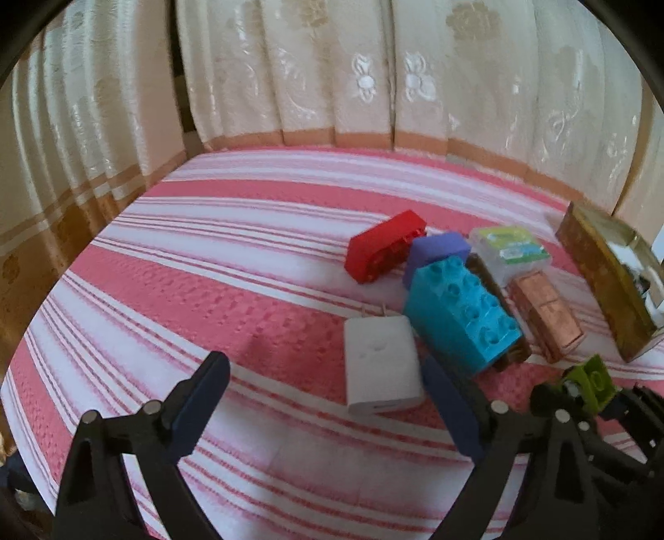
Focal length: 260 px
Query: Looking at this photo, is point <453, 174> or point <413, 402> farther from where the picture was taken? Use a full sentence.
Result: Of the pair point <453, 174> and point <413, 402>, the one farther out is point <453, 174>.
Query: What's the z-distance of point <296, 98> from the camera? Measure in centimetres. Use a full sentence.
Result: Point <296, 98> sits 33.6 centimetres from the camera.
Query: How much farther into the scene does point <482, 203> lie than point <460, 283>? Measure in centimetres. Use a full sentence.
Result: Subtracting the depth of point <460, 283> from that of point <482, 203> gives 13.8 centimetres.
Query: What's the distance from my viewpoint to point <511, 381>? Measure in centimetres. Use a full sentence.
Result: Point <511, 381> appears at a camera distance of 11.8 centimetres.
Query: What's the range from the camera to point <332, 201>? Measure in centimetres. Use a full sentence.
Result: Looking through the camera, point <332, 201> is about 25.8 centimetres away.
